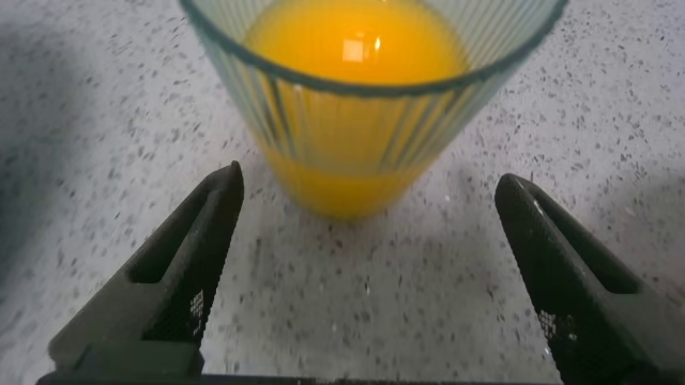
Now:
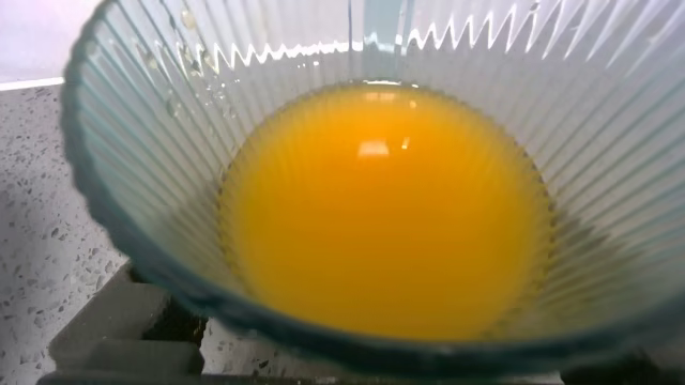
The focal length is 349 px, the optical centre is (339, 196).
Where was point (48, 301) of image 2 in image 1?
[91, 132]
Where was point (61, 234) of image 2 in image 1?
[95, 82]
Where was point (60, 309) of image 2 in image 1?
[101, 139]
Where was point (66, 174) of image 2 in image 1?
[93, 32]
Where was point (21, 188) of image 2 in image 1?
[55, 40]
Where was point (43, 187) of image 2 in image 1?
[74, 41]
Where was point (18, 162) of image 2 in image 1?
[47, 15]
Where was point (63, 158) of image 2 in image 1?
[89, 17]
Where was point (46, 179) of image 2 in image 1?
[75, 34]
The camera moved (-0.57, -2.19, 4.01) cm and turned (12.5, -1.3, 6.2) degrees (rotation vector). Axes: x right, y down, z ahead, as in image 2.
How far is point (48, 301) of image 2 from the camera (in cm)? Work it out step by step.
Match in image 1: (91, 132)
Lens distortion: small
With the camera's turn undone = (91, 132) rotated by (-12.5, 1.3, -6.2) degrees = (103, 235)
Disparity in y = 235 − 301 = -66 px
Pixels from centre = 235 − 196 = 39 px
Depth = (focal length × move down − pixels from centre × move ahead) / disparity = (349 × (-2.19) − 39 × 4.01) / (-66) = (-764.31 − 156.39) / (-66) = -920.7 / (-66) = 14.0 cm
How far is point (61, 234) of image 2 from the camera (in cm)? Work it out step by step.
Match in image 1: (95, 82)
Lens distortion: small
With the camera's turn undone = (95, 82) rotated by (-12.5, 1.3, -6.2) degrees = (109, 188)
Disparity in x = 109 − 61 = 48 px
Pixels from centre = 109 − 339 = -230 px
Depth = (focal length × move right − pixels from centre × move ahead) / disparity = (349 × (-0.57) − (-230) × 4.01) / 48 = (-198.93 − (-922.3)) / 48 = 723.37 / 48 = 15.1 cm
